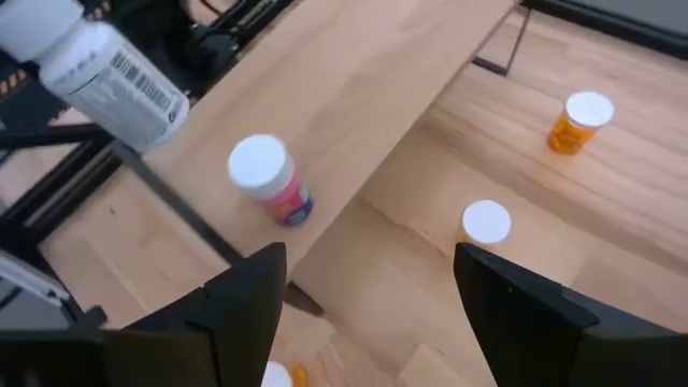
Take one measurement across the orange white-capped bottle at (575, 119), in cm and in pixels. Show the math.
Actual size: about 4.1 cm
Endpoints: (565, 108), (591, 136)
Apparent size = sqrt((591 - 565)^2 + (136 - 108)^2) = 38 px
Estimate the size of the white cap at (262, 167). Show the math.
Actual size: about 4.2 cm
Endpoints: (238, 143), (283, 188)
Apparent size = sqrt((283 - 238)^2 + (188 - 143)^2) = 64 px
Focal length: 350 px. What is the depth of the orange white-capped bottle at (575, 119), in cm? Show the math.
Depth = focal length * actual size / apparent size = 350 * 4.1 / 38 = 37.8 cm
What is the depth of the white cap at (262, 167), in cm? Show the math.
Depth = focal length * actual size / apparent size = 350 * 4.2 / 64 = 23.0 cm
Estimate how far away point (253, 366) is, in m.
0.078
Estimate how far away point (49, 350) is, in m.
0.035
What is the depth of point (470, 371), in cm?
34.5
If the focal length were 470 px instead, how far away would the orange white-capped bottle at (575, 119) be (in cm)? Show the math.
Depth = focal length * actual size / apparent size = 470 * 4.1 / 38 = 50.7 cm
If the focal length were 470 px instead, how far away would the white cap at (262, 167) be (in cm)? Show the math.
Depth = focal length * actual size / apparent size = 470 * 4.2 / 64 = 30.8 cm
